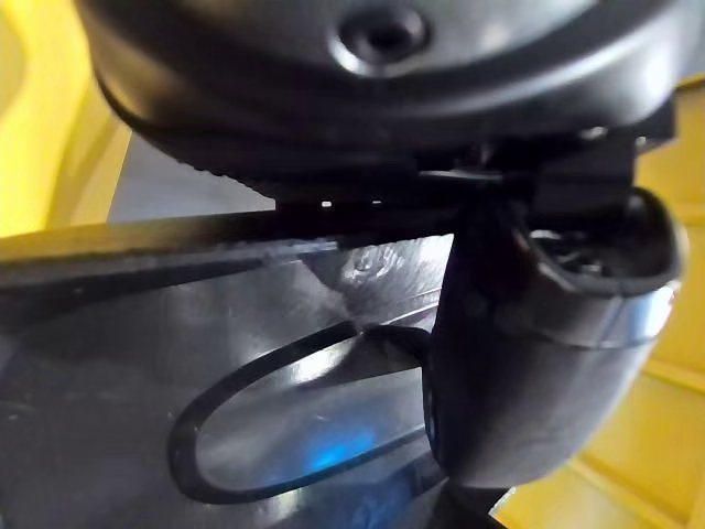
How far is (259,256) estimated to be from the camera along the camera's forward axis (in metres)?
0.066

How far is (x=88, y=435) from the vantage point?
0.065m

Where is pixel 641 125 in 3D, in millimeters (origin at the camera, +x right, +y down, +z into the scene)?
(39, -23, 47)

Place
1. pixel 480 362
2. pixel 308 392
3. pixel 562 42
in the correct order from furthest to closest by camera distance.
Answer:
pixel 308 392 > pixel 480 362 > pixel 562 42

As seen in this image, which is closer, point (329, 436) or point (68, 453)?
point (68, 453)

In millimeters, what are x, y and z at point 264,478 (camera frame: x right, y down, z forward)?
(-28, 52, 90)

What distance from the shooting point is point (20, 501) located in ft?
0.209

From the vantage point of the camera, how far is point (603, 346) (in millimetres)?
48

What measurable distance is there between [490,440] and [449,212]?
0.053 m

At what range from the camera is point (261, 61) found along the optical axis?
0.134 feet

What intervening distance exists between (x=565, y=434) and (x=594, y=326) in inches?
1.11

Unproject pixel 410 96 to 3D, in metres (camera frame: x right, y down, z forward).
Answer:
(0.006, -0.025, 0.044)

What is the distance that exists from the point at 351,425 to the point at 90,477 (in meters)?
0.061

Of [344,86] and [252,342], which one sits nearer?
[344,86]

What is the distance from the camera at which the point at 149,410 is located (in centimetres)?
6.8

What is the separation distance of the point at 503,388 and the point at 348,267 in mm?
42

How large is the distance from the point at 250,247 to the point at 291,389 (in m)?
0.039

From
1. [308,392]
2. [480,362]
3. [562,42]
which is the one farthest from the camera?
[308,392]

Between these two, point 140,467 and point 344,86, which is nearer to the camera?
point 344,86

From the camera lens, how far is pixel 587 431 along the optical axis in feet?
0.208

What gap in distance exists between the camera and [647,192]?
0.053 meters

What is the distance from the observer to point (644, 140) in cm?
4.8

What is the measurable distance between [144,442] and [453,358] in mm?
68
